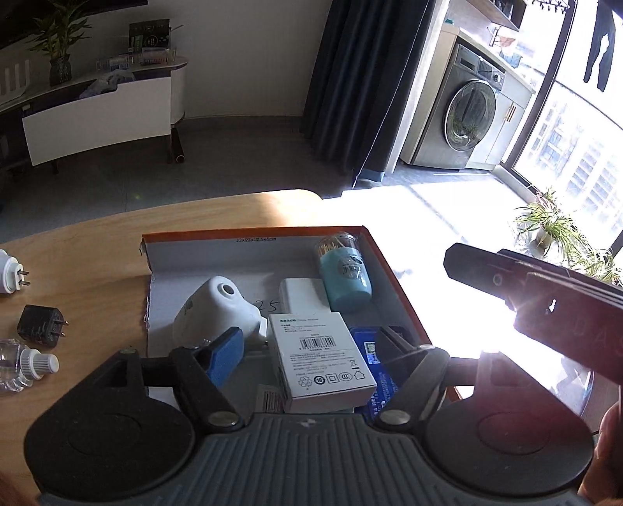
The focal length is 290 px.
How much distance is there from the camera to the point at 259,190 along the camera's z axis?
1046 millimetres

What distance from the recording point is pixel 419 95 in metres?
1.045

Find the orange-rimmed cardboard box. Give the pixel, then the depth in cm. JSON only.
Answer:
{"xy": [393, 280], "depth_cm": 25.6}

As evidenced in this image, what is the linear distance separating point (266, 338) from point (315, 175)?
1086 millimetres

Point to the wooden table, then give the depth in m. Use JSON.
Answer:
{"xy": [97, 249], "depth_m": 0.264}

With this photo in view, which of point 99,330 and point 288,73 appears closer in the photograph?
point 99,330

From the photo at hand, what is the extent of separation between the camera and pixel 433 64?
3.693 ft

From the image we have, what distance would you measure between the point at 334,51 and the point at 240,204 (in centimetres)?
118.0

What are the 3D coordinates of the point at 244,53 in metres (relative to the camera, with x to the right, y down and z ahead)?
(-0.313, -1.022, 1.093)

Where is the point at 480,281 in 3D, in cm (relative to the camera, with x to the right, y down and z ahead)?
(7.4, 0.6, 11.0)

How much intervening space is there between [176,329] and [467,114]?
5.952 ft

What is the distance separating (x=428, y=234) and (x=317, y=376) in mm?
1078

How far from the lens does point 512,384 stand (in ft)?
0.220

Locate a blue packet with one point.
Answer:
[373, 362]

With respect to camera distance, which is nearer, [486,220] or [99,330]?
[99,330]

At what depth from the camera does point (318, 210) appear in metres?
0.382

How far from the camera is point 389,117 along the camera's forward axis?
100.7 centimetres

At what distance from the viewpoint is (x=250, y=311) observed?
0.660 feet

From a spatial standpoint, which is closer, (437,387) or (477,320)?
(437,387)

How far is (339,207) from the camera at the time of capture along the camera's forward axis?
3.534 ft
